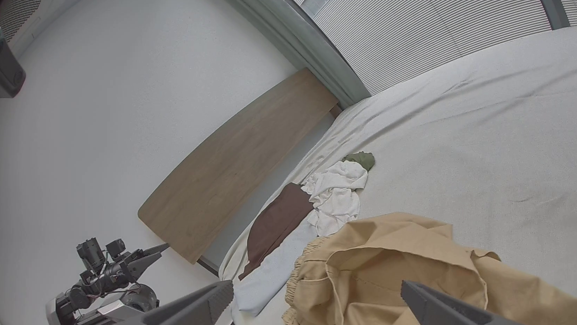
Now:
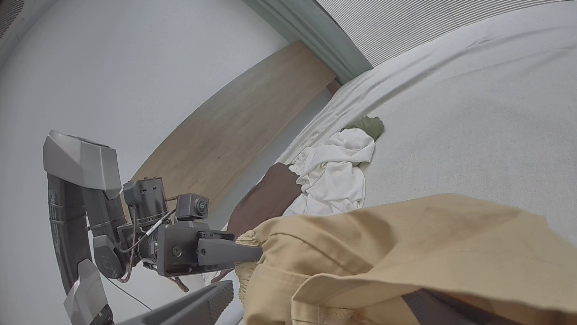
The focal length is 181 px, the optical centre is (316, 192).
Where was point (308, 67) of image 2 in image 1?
[313, 93]
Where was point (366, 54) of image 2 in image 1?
[366, 82]
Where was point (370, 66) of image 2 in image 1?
[369, 94]
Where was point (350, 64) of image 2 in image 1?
[350, 92]
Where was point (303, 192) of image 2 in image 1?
[315, 208]
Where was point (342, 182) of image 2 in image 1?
[344, 203]
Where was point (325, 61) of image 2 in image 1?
[329, 87]
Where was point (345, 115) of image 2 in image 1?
[346, 143]
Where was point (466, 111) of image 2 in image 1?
[431, 154]
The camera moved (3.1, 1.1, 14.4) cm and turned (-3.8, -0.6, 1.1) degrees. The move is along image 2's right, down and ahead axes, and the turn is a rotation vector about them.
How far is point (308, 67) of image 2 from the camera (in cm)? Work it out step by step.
Same point in image 1: (313, 93)
Lens distortion: too large to triangulate
Estimated depth ≈ 106.3 cm
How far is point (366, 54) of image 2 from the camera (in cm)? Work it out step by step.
Same point in image 1: (366, 82)
Lens distortion: too large to triangulate
Estimated depth ≈ 99.2 cm
